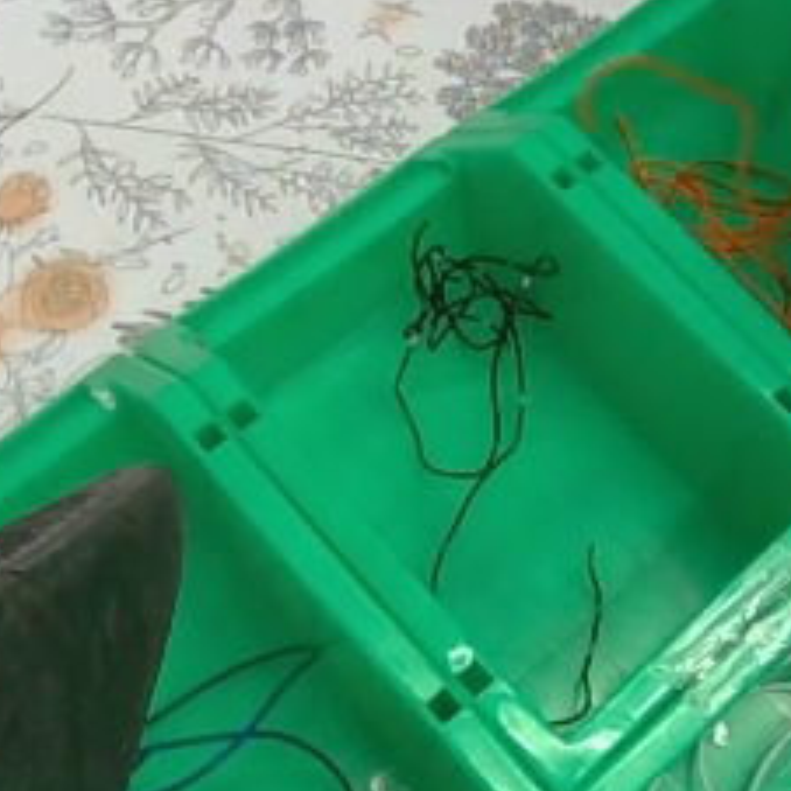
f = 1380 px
<question>For grasp planning: is the width of the green tray located at column 677, row 453 less than 5cm? Yes or no?</question>
<answer>No</answer>
<question>To be centred horizontally in the shot, must the green tray located at column 677, row 453 move to the right or to the left?</question>
<answer>Left</answer>
